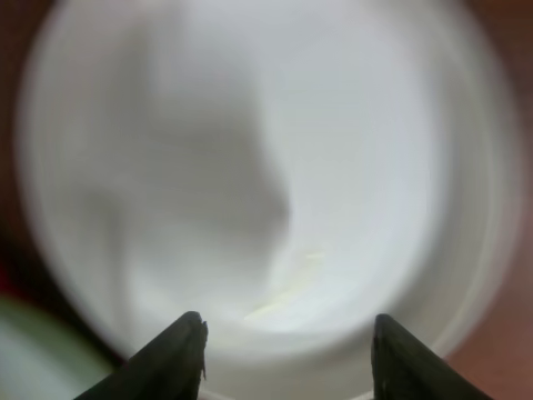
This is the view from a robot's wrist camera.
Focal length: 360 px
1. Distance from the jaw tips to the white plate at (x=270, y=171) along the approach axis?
About 6.4 cm
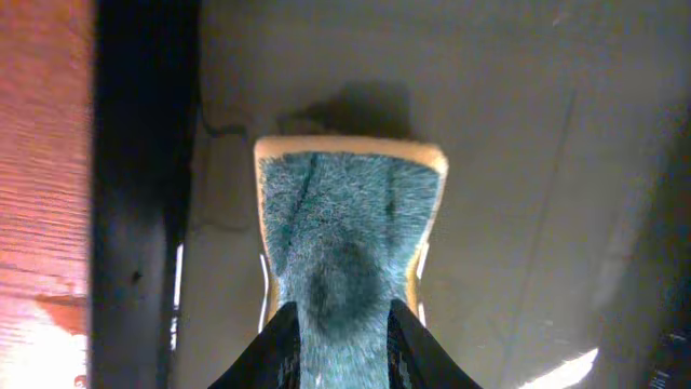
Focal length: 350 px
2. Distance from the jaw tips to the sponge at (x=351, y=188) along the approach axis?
About 1.4 cm
